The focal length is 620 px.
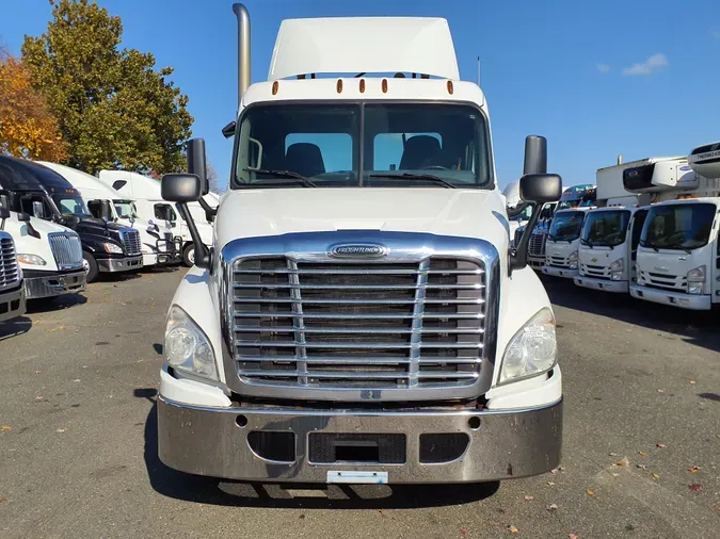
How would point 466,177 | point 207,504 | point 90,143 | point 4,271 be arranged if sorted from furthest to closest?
point 90,143 > point 4,271 > point 466,177 > point 207,504

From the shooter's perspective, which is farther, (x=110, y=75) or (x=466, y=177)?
(x=110, y=75)

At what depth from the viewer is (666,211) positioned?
1084cm

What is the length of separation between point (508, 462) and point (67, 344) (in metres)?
7.12

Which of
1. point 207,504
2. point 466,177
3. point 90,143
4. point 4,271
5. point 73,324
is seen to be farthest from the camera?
point 90,143

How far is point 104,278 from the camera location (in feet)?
57.6

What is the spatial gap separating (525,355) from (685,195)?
1057 cm

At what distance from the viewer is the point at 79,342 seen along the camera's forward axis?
862 centimetres

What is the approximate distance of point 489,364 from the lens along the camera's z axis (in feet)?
10.6

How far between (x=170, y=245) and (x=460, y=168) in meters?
16.2

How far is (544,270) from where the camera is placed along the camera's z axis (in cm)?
1650

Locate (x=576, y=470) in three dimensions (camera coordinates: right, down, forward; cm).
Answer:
(148, 137, 425)

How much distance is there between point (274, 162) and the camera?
4.59 metres

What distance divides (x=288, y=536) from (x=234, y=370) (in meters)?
0.96

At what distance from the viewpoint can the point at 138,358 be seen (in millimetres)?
7566

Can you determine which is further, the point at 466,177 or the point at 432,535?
the point at 466,177

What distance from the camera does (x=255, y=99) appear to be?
4852mm

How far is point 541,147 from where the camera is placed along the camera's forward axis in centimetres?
448

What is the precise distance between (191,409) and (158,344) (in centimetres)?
535

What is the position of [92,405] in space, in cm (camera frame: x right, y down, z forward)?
(-246, 125, 571)

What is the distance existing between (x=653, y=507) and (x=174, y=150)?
32.2 metres

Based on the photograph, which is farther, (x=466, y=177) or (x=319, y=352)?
(x=466, y=177)

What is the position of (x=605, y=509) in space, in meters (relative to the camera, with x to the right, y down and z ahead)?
(1.45, 1.42, 3.68)
